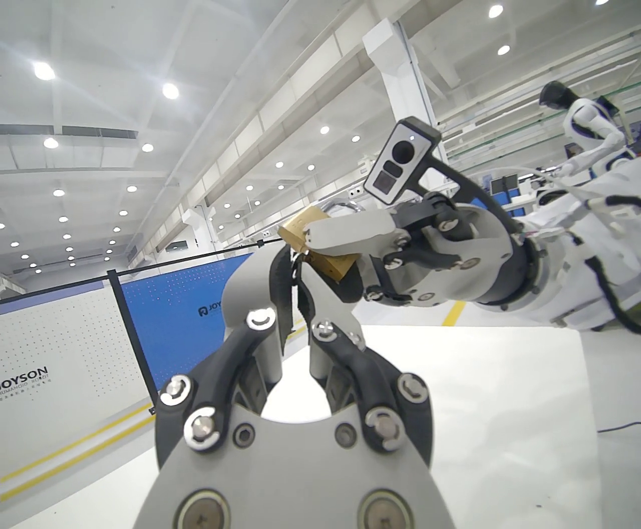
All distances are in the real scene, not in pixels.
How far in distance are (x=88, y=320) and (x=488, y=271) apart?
222.9cm

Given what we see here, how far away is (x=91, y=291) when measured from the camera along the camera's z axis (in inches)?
65.33

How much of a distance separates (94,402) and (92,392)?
0.235ft

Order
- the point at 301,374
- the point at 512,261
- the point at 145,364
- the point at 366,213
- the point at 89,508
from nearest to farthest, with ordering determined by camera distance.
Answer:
the point at 366,213, the point at 512,261, the point at 89,508, the point at 301,374, the point at 145,364

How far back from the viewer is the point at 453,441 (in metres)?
0.286

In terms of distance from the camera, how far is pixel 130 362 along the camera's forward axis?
5.746ft

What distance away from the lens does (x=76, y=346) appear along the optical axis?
1.547 meters

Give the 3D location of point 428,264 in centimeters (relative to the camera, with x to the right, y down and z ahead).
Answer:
(7.1, -0.1, 13.4)

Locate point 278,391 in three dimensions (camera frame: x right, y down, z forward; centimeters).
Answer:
(-5.4, 27.0, 51.5)

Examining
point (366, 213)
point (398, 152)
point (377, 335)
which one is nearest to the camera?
point (366, 213)

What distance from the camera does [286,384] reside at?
53.8 cm

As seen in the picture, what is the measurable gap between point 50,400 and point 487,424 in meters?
2.269

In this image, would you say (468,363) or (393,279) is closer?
(393,279)

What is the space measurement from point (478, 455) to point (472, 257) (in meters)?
0.272

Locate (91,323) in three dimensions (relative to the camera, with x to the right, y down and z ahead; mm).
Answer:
(-1503, 398, 1630)

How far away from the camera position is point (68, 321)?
5.043 ft

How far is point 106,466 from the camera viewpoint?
123.1cm

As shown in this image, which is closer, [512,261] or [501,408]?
[512,261]

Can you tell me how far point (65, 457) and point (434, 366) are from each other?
221.3 cm

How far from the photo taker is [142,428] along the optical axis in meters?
1.546

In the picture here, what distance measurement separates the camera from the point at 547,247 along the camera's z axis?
0.506 feet

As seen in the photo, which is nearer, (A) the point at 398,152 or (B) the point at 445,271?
(B) the point at 445,271

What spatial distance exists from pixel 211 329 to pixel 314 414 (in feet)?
6.682
